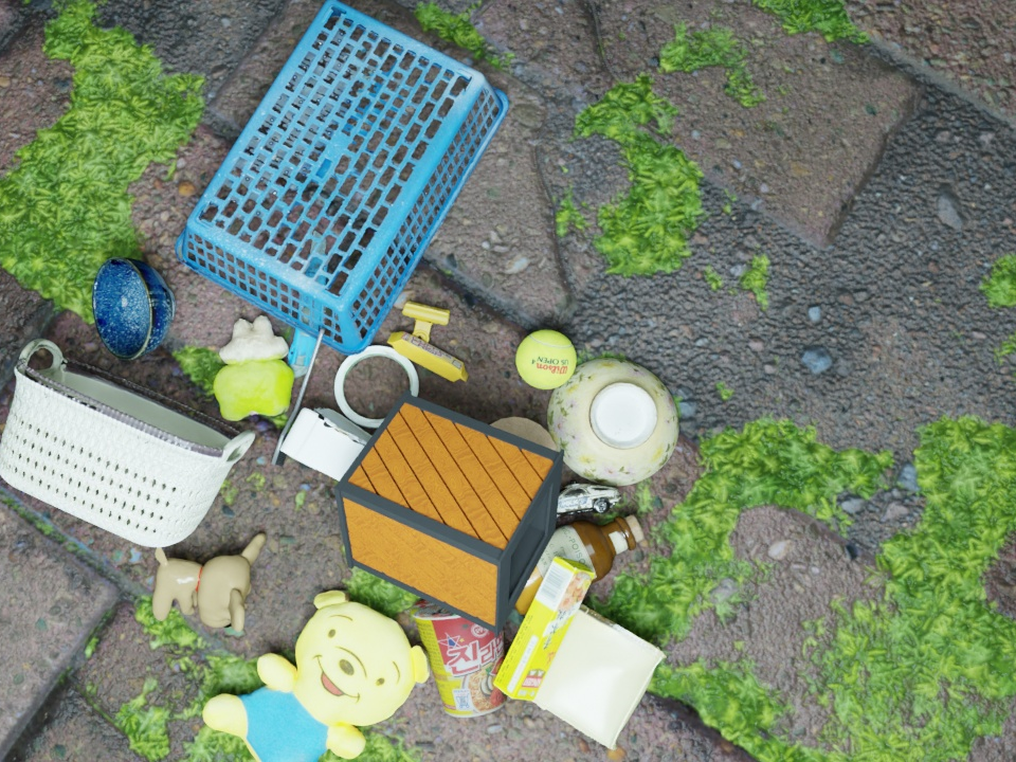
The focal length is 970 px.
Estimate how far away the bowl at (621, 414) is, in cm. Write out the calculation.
Edge pixels: (546, 420), (679, 420)
Real span across the line of sight ≈ 14.4 cm
Apparent span = 679 - 546 = 133 px
Distance = focal length × real span / apparent span = 970 × 14.4 / 133 = 105.0 cm
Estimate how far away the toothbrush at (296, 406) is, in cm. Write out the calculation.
Edge pixels: (321, 328), (277, 465)
Real span across the line of sight ≈ 15.9 cm
Apparent span = √((321 - 277)² + (465 - 328)²) = 144 px
Distance = focal length × real span / apparent span = 970 × 15.9 / 144 = 107.1 cm
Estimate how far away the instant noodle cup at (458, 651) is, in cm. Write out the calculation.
Edge pixels: (425, 601), (467, 717)
Real span across the line of sight ≈ 13.0 cm
Apparent span = √((467 - 425)² + (717 - 601)²) = 123 px
Distance = focal length × real span / apparent span = 970 × 13.0 / 123 = 102.5 cm
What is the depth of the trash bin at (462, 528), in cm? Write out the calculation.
Edge pixels: (350, 466), (541, 555)
Real span across the line of sight ≈ 21.0 cm
Apparent span = √((541 - 350)² + (555 - 466)²) = 211 px
Distance = focal length × real span / apparent span = 970 × 21.0 / 211 = 96.5 cm
